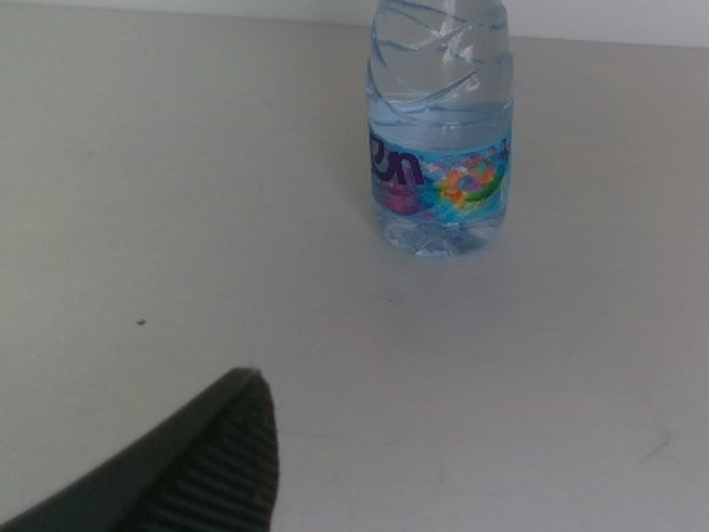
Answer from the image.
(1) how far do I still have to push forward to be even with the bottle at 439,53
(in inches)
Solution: 9
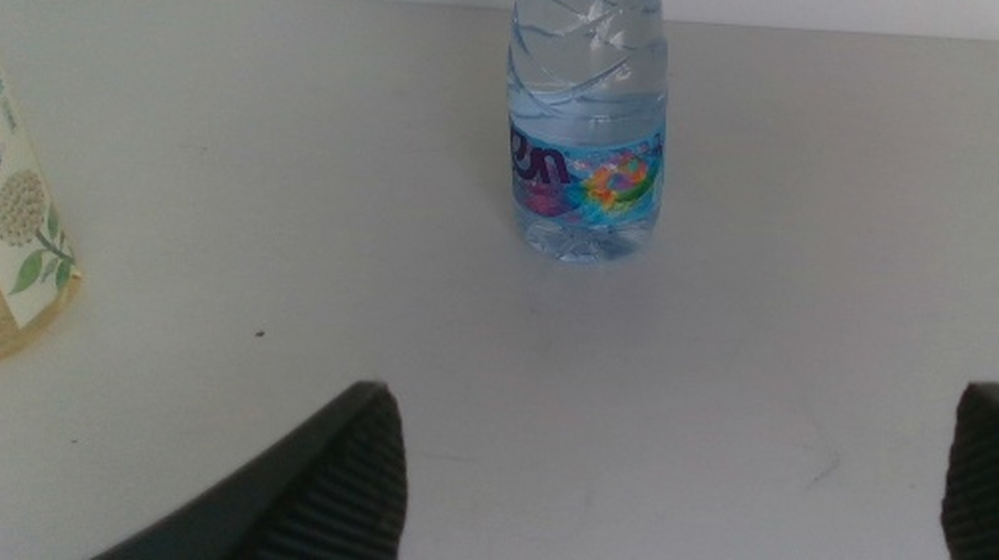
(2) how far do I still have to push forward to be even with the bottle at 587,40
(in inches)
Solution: 9
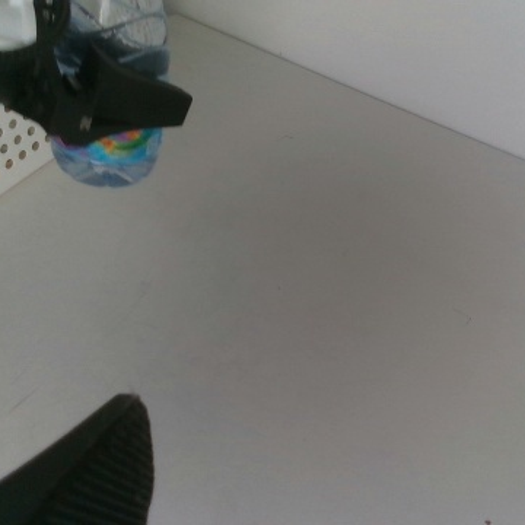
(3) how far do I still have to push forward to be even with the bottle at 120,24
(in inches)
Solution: 9
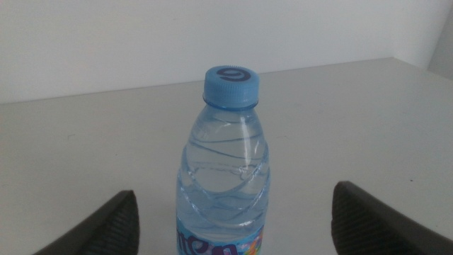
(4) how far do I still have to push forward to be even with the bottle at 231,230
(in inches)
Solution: 4
